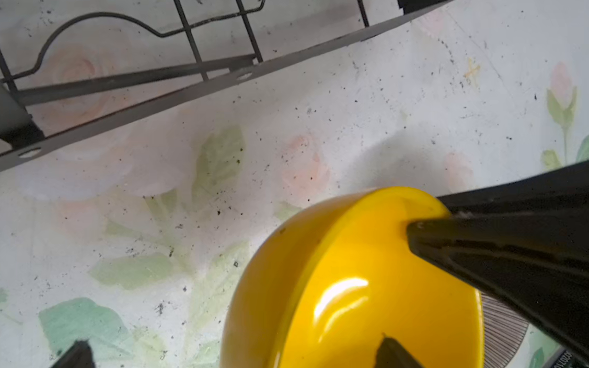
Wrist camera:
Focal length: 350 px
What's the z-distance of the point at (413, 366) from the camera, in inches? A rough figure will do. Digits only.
4
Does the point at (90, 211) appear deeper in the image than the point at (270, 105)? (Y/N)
N.
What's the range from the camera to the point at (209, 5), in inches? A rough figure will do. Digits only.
8
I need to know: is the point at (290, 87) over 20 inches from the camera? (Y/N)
N.
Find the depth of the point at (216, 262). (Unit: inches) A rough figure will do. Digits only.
9
